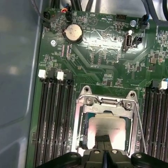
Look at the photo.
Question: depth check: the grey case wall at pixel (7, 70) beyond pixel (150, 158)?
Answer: Yes

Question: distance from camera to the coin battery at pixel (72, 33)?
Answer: Approximately 16.6 cm.

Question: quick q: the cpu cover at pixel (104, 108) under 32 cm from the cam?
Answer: Yes

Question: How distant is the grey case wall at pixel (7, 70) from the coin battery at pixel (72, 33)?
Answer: Around 8.3 cm.

